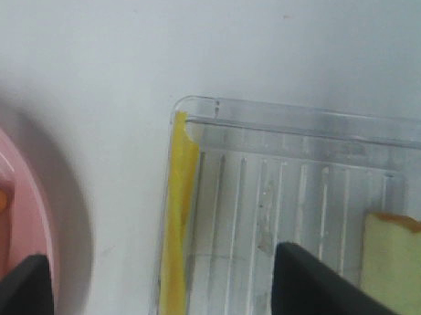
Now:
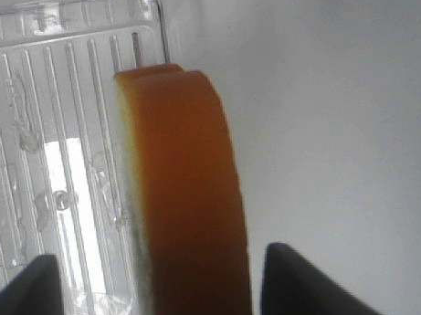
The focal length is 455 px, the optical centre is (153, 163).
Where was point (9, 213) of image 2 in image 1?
[225, 306]
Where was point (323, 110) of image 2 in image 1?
out of view
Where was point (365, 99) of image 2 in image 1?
out of view
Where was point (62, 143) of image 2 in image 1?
hidden
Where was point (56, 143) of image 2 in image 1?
hidden
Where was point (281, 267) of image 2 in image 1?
on the gripper
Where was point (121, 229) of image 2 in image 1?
out of view
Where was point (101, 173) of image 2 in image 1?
hidden
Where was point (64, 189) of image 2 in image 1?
hidden
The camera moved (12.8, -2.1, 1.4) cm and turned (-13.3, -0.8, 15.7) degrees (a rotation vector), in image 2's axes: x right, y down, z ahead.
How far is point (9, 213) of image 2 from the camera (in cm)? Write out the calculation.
In image 1: (225, 306)
Lens distortion: small
Without the rotation = (225, 306) rotated by (13.3, 0.8, -15.7) degrees = (249, 173)
Parallax in x = 249 − 9 = 240 px
Pixels from centre = 249 − 153 = 96 px
Depth = (focal length × move right − pixels from centre × move ahead) ÷ parallax = (455 × 12.8 − 96 × 1.4) ÷ 240 = (5824 − 134.4) ÷ 240 = 5689.6 ÷ 240 = 23.7 cm
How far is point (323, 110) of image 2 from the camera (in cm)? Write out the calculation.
In image 1: out of view, so can't triangulate
Depth by eye ≈ 21.8 cm
